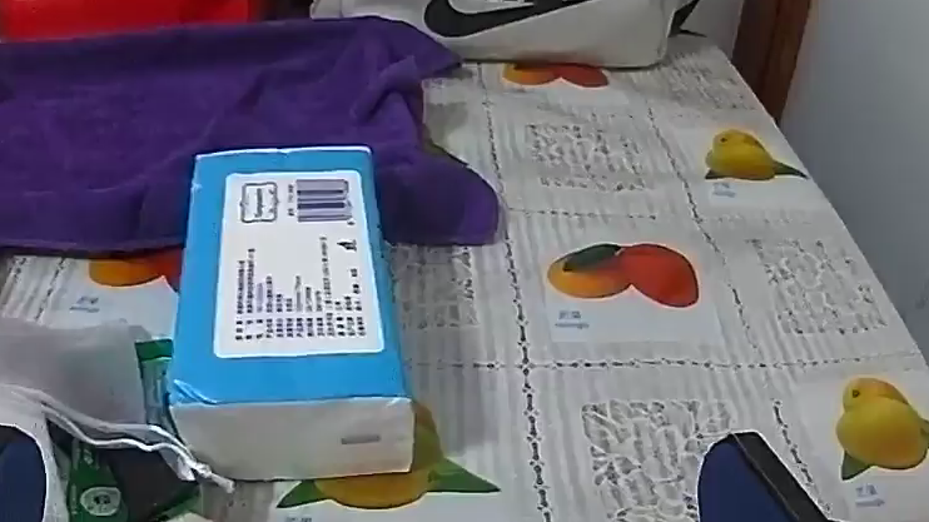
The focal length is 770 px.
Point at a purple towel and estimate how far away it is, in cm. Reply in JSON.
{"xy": [40, 144], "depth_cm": 48.9}
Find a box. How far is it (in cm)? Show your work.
Pixel: (283, 369)
Endpoints: (177, 320), (392, 306)
Apparent span = √((392 - 177)² + (320 - 306)²) = 215 px
Real span ≈ 8.5 cm
Depth = focal length × real span / apparent span = 770 × 8.5 / 215 = 30.4 cm
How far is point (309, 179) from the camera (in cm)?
36.6
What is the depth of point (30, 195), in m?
0.388
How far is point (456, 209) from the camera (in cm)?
42.2
